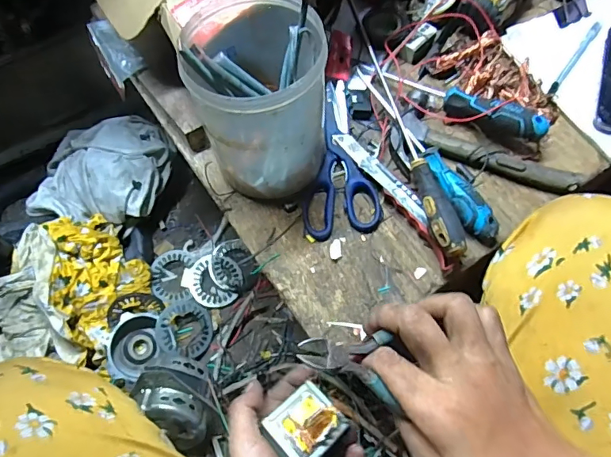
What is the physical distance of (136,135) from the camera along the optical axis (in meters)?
0.88

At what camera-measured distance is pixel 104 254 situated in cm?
79.3

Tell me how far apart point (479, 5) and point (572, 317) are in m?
0.39

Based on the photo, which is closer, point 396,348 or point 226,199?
point 396,348

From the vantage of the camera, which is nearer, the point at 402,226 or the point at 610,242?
the point at 610,242

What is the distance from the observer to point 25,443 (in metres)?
0.37

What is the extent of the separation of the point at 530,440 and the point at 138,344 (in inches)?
25.54

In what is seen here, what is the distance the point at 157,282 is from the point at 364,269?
1.546 ft

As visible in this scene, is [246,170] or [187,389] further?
[187,389]

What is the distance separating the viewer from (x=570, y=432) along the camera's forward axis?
390 mm

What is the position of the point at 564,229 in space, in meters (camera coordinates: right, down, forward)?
(0.221, 0.000, 0.422)

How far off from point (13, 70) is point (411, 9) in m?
0.67

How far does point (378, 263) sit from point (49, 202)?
63.3cm

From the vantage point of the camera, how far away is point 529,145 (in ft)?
1.84

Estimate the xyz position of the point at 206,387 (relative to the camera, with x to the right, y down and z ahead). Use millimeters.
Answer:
(-144, 229, 689)

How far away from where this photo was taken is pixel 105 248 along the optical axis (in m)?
0.80

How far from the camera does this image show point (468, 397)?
270 millimetres

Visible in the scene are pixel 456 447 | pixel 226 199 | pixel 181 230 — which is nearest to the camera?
pixel 456 447

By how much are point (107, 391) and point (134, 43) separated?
41.8 cm

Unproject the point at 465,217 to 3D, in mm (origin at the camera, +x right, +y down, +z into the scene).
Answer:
(165, -12, 504)

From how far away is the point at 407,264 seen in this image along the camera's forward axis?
511mm

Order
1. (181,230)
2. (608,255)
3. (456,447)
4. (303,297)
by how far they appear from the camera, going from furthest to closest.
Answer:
(181,230) → (303,297) → (608,255) → (456,447)

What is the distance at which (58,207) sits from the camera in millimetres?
832
